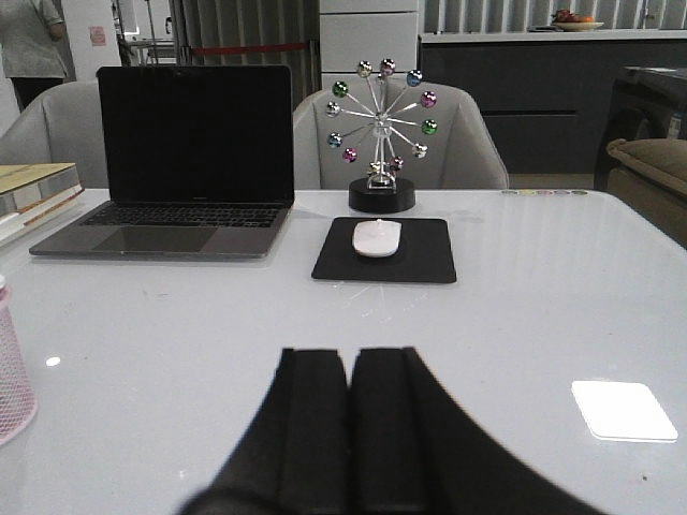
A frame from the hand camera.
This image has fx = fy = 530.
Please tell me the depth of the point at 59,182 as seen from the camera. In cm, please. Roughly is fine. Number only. 80
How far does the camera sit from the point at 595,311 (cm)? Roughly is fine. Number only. 52
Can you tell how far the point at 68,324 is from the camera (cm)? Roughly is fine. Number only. 52
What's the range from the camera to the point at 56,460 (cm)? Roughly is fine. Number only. 36
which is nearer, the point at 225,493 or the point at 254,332 point at 225,493
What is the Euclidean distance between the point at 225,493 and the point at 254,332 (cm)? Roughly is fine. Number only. 43
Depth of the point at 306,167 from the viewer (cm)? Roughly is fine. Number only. 101
